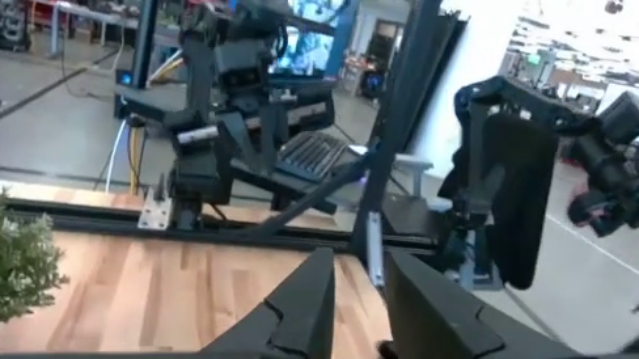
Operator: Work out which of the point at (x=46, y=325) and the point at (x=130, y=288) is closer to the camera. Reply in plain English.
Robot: Weighing the point at (x=46, y=325) against the point at (x=130, y=288) for camera distance, the nearer is the point at (x=46, y=325).
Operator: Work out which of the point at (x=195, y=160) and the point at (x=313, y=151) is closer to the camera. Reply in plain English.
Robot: Weighing the point at (x=195, y=160) against the point at (x=313, y=151) for camera distance, the nearer is the point at (x=195, y=160).
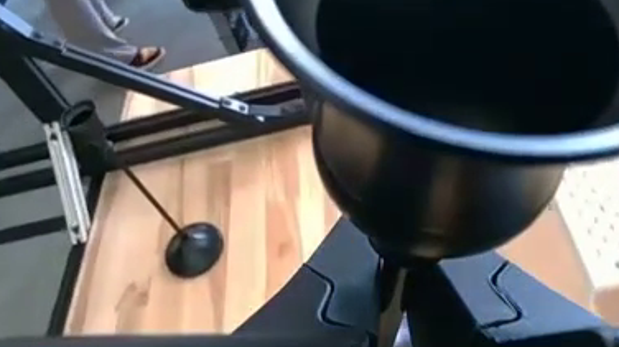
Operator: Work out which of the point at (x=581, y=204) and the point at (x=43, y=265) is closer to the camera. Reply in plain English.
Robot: Weighing the point at (x=581, y=204) against the point at (x=43, y=265) for camera distance, the nearer is the point at (x=581, y=204).
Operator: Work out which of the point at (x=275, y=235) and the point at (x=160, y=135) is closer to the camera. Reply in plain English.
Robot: Weighing the point at (x=275, y=235) against the point at (x=160, y=135) for camera distance, the nearer is the point at (x=275, y=235).
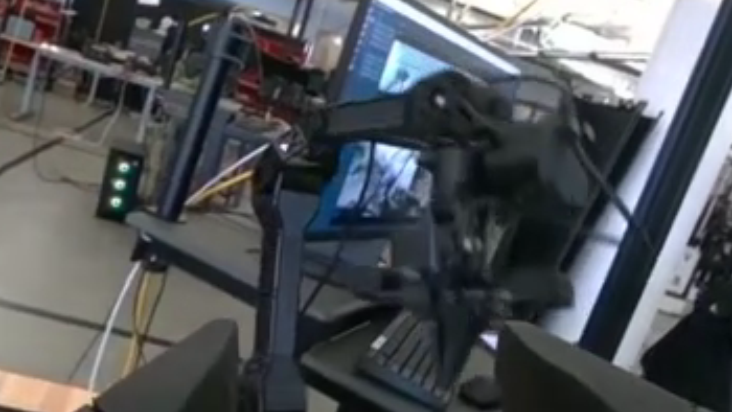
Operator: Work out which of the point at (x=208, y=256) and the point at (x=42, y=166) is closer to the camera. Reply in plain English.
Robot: Weighing the point at (x=208, y=256) against the point at (x=42, y=166) for camera distance, the nearer is the point at (x=208, y=256).
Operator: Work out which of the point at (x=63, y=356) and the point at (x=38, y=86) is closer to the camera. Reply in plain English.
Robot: Weighing the point at (x=63, y=356) against the point at (x=38, y=86) for camera distance, the nearer is the point at (x=63, y=356).
